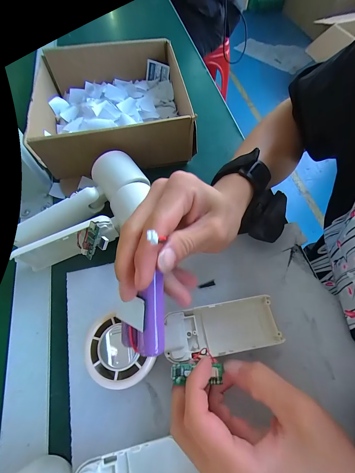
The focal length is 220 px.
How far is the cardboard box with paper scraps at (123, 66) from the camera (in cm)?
34.2
